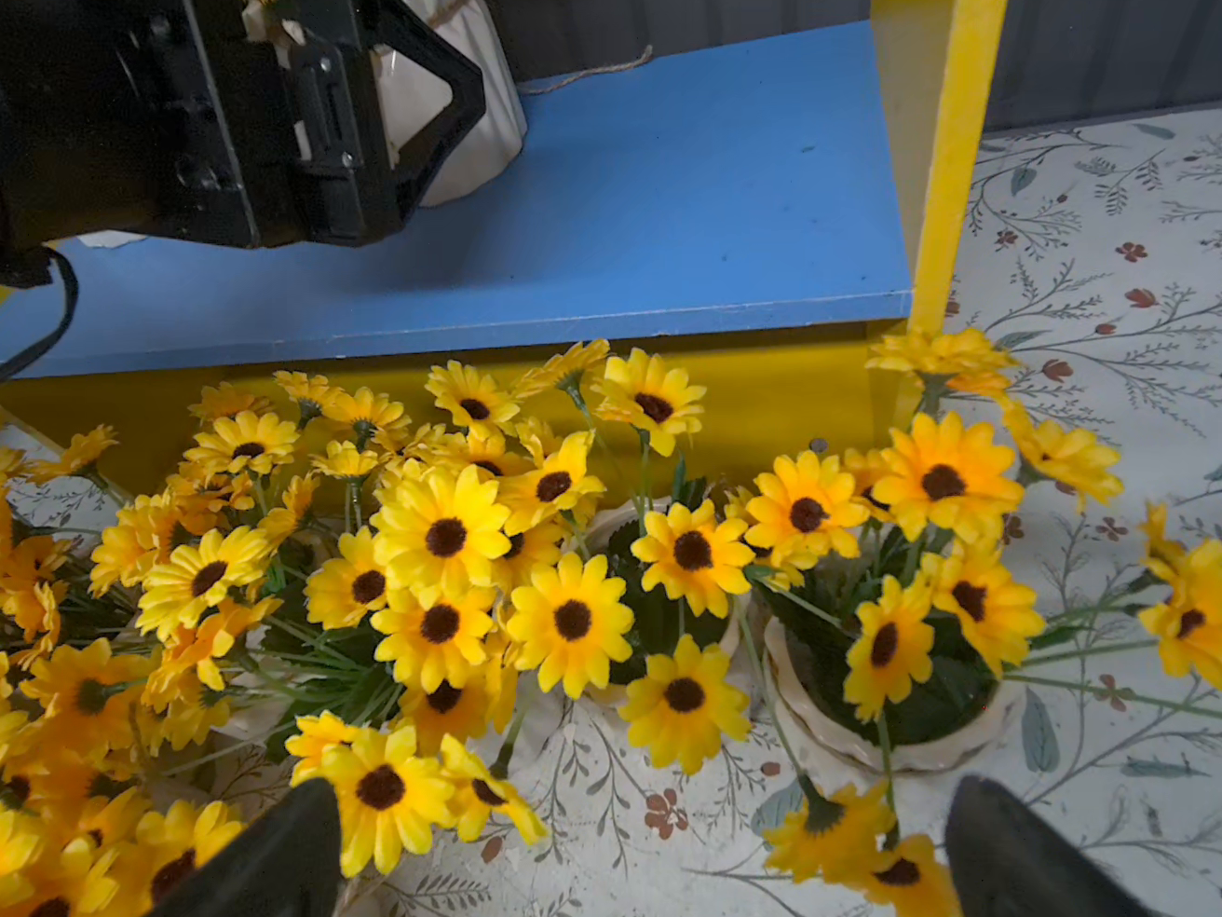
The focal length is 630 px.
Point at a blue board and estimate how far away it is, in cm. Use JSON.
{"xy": [691, 204], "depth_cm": 27.8}
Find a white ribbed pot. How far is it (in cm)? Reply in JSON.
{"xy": [449, 2], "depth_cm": 28.5}
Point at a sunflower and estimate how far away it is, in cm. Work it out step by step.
Pixel: (945, 484)
Endpoints: (886, 473), (1009, 480)
Size in pixels = √((1009 − 886)² + (480 − 473)²) = 123 px
Actual size ≈ 3.2 cm
Distance from the camera = focal length × actual size ÷ size in pixels = 630 × 3.2 ÷ 123 = 16.4 cm
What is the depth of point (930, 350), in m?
0.175
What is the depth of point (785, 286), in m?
0.236
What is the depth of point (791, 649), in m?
0.228
